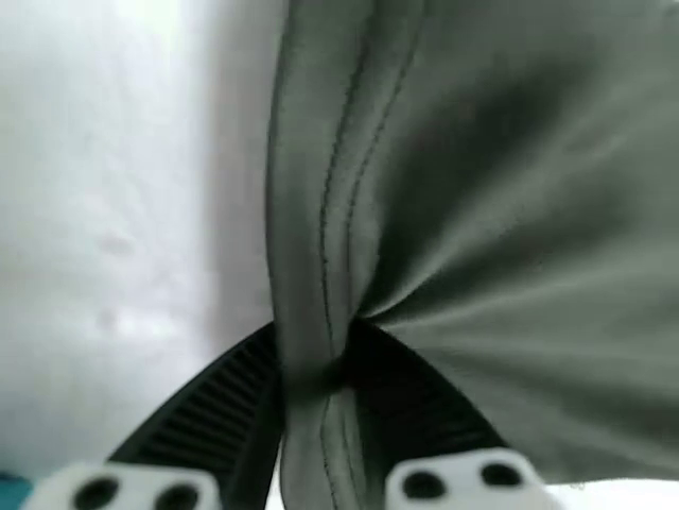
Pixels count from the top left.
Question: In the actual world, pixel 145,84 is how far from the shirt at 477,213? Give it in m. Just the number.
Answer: 0.083

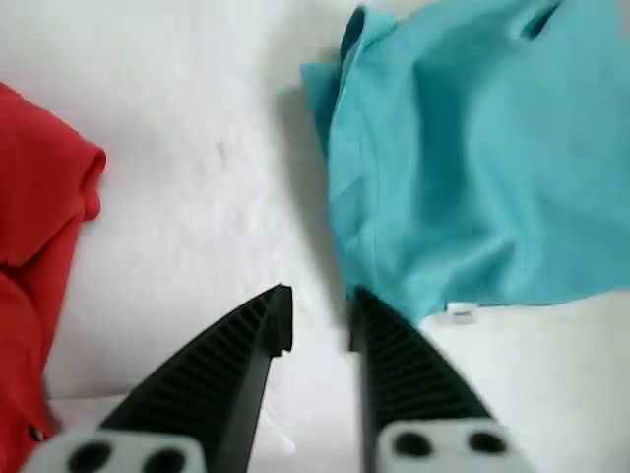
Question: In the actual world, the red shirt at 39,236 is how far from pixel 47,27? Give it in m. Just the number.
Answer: 0.092

